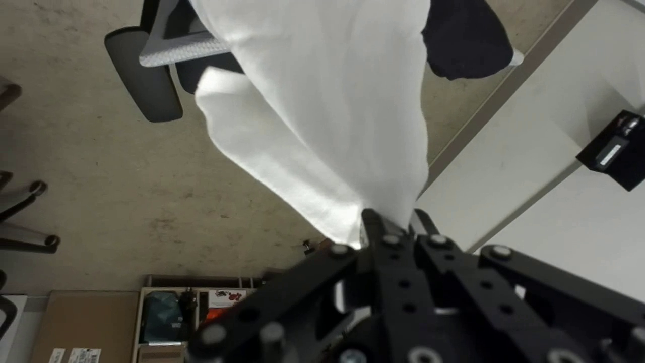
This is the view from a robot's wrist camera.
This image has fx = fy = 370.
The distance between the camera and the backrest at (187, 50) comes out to 325 millimetres.
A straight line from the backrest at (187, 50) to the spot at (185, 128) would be 1512 millimetres long.
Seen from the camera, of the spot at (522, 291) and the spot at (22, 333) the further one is the spot at (22, 333).
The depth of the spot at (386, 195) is 153 millimetres.
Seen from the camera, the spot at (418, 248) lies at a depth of 131 millimetres.
